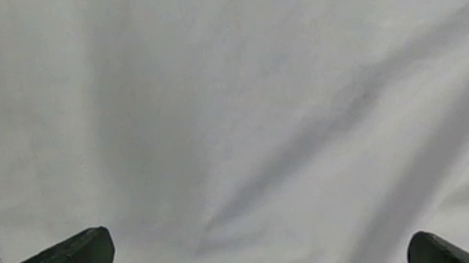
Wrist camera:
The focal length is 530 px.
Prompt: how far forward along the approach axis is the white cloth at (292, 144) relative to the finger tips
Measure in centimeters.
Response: 13.0cm.

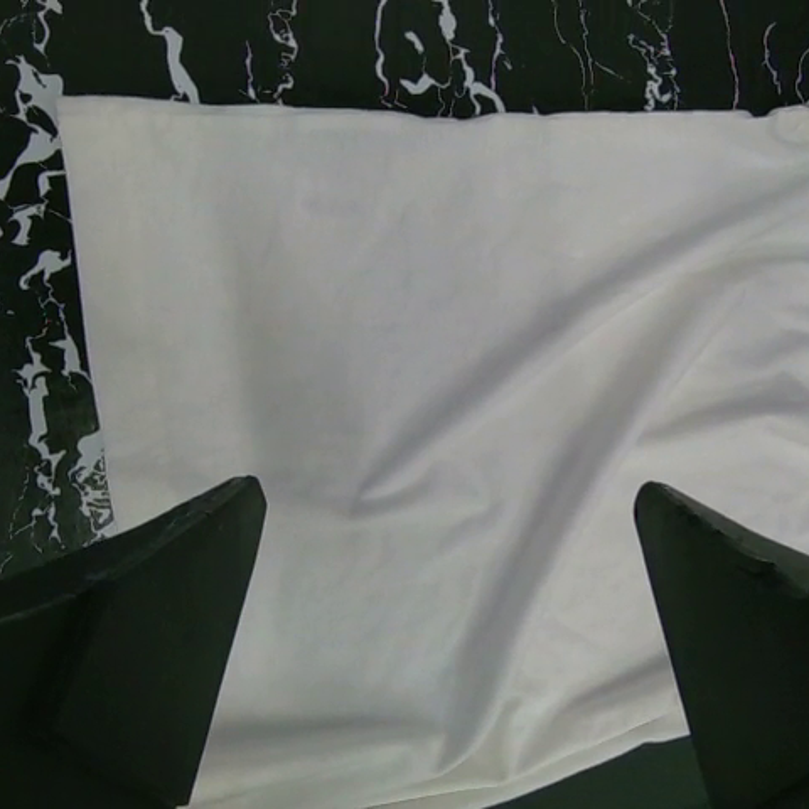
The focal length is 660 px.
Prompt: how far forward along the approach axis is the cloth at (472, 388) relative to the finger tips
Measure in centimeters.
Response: 13.7cm.

